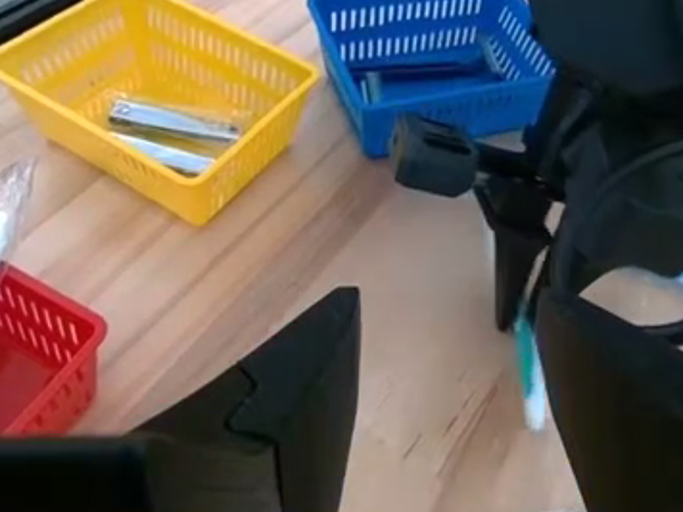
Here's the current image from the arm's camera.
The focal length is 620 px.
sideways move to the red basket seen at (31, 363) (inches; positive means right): -7.2
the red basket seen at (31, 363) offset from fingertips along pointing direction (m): 0.152
